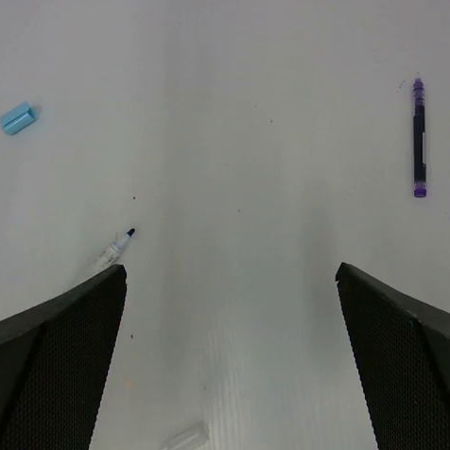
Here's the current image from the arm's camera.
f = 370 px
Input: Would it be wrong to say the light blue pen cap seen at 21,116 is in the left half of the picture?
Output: No.
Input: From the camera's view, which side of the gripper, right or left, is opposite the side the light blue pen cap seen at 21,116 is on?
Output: Right.
